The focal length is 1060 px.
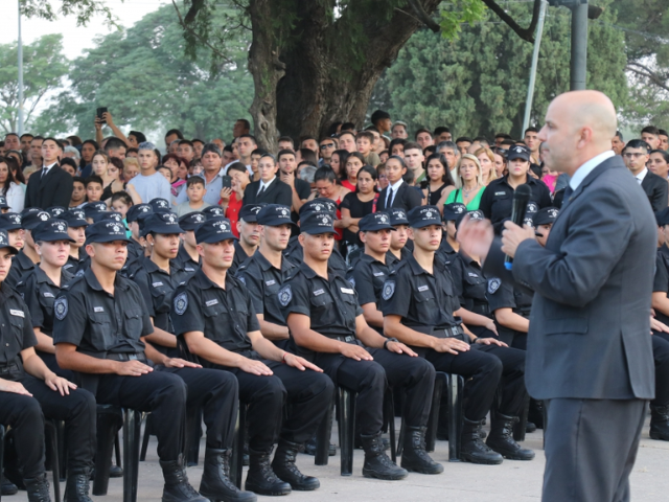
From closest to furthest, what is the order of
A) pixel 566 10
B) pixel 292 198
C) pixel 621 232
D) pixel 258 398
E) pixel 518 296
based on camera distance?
pixel 621 232 < pixel 258 398 < pixel 518 296 < pixel 292 198 < pixel 566 10

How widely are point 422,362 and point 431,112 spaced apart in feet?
108

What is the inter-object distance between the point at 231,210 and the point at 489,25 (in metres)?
29.7

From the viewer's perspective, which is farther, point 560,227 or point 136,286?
point 136,286

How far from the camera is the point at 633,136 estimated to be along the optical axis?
50869 mm

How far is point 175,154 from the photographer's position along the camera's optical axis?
44.8 ft

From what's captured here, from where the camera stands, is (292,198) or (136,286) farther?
(292,198)

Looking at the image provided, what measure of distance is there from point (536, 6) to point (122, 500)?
1126 cm

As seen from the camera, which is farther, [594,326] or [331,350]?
[331,350]

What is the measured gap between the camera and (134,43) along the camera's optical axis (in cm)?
5368

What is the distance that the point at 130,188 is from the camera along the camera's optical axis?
37.3 feet

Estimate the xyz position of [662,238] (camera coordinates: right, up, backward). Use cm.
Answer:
(278, 10, -904)

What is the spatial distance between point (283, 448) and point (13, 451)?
1593mm

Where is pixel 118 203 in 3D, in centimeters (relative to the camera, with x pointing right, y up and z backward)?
(-211, 47, -1041)

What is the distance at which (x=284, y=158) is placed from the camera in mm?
11100

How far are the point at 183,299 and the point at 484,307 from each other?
290 centimetres

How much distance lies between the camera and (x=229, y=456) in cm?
608

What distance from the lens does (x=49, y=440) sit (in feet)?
19.7

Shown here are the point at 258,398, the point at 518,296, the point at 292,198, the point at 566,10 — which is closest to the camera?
the point at 258,398

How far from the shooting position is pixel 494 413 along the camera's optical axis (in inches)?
296

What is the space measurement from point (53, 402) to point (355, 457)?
2365 millimetres

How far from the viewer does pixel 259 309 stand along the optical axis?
24.1 ft

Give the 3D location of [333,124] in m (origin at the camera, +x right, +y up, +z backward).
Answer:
(-0.01, 1.74, -14.70)
